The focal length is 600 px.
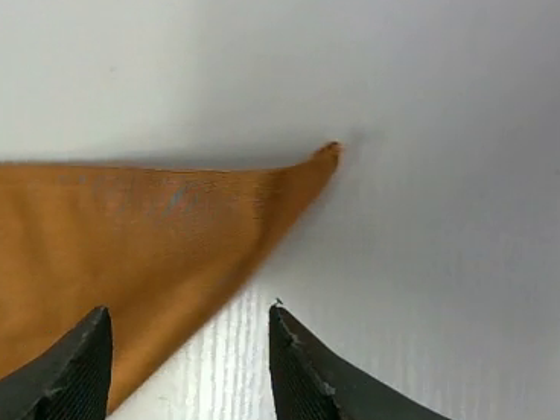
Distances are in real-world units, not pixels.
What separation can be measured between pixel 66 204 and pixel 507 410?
0.146 meters

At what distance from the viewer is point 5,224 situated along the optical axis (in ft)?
0.678

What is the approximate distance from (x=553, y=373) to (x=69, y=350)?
0.122 m

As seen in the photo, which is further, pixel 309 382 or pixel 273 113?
pixel 273 113

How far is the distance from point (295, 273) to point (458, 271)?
0.044 meters

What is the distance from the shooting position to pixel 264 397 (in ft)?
0.610

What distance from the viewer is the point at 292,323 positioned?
5.17 inches

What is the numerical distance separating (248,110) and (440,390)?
9.6 cm

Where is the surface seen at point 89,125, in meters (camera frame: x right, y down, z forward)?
(-0.064, -0.028, 0.194)

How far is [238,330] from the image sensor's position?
7.32 inches

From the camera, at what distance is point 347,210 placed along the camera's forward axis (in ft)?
0.563

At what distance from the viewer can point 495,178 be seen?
0.160 metres

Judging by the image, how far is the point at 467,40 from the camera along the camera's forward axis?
15.8 centimetres

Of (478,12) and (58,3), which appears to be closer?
(478,12)

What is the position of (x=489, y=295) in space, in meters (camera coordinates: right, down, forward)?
(0.054, 0.023, 0.163)

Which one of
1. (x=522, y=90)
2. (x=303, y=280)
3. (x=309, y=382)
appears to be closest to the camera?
(x=309, y=382)

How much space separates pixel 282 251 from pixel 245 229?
1.5cm

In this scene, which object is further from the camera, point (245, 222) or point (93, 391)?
point (245, 222)

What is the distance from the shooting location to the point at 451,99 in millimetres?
161

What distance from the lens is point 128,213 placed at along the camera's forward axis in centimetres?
18.5

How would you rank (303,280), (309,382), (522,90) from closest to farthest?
(309,382)
(522,90)
(303,280)

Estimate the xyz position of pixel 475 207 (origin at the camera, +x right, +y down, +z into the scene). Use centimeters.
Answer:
(5.0, 0.0, 16.2)
